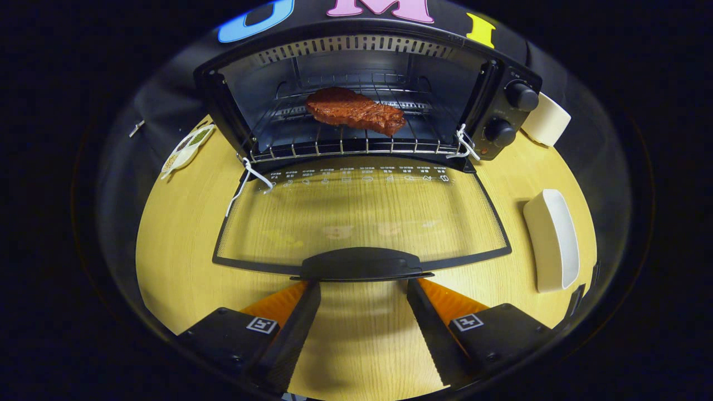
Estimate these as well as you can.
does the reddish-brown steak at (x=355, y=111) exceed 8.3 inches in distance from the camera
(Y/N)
N
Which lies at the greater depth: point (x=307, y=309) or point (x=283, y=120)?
point (x=283, y=120)
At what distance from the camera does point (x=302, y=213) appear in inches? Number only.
7.3
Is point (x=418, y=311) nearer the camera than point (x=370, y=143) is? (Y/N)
Y
